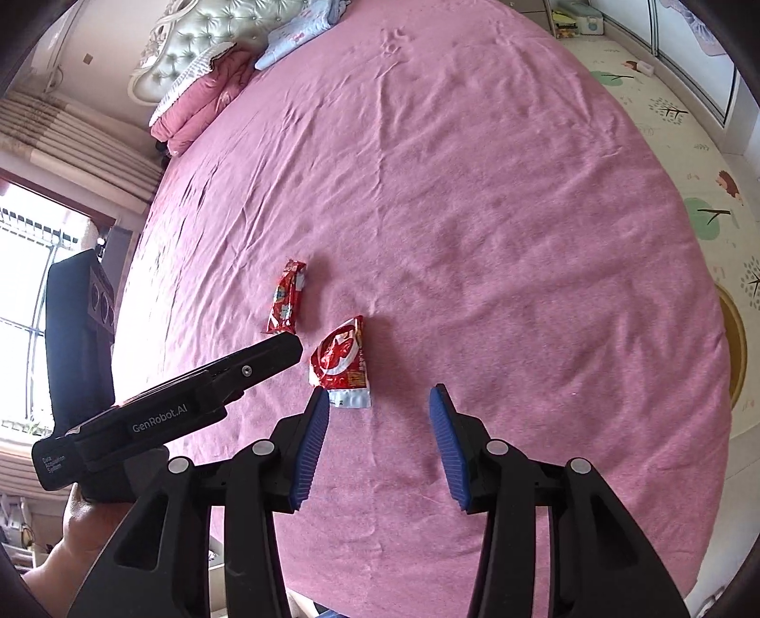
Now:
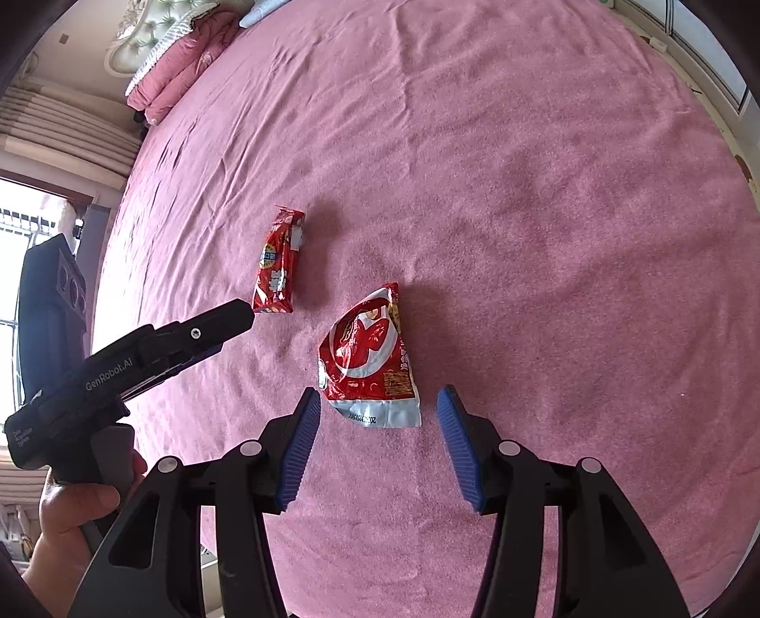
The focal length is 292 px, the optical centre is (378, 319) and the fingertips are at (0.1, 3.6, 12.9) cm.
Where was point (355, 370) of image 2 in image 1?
[331, 370]
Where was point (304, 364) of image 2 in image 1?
[302, 370]
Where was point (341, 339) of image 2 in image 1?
[324, 351]
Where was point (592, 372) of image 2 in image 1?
[489, 374]
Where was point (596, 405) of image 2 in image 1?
[496, 399]
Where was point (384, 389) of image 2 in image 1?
[347, 382]
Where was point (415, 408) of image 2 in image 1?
[366, 395]
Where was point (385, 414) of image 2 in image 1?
[348, 399]
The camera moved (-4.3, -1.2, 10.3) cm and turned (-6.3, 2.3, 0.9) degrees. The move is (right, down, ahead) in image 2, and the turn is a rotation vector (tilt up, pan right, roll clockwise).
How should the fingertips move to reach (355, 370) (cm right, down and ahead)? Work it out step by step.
Same point in image 1: (331, 370)
Lens distortion: small
With the camera's turn undone = (331, 370) rotated by (6.3, -2.3, -0.9) degrees = (320, 338)
Parallax in x = 320 - 355 = -35 px
Pixels from centre = 320 - 378 = -58 px
Depth = (focal length * move right - pixels from centre * move ahead) / parallax = (292 * (-4.3) - (-58) * 10.3) / (-35) = (-1255.6 - (-597.4)) / (-35) = -658.2 / (-35) = 18.8 cm
Right of the camera = (x - centre x) * depth / focal length = (355 - 378) * 18.8 / 292 = -1.5 cm
Down from the camera = (y - centre y) * depth / focal length = (370 - 319) * 18.8 / 292 = 3.3 cm
Offset = (right, down, depth) - fingertips = (-1.5, 3.3, 18.8) - (0.1, 3.6, 12.9) = (-1.6, -0.3, 5.9) cm
Between the fingers? no
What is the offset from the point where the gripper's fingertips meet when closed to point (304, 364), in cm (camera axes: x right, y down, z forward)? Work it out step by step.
Same point in image 1: (302, 370)
Lens distortion: too large to triangulate
Estimated depth: about 24.2 cm
Right of the camera: about -6.3 cm
Down from the camera: about 3.8 cm
Offset = (right, down, depth) - fingertips = (-6.3, 3.8, 24.2) - (0.1, 3.6, 12.9) = (-6.4, 0.2, 11.3) cm
Between the fingers? no
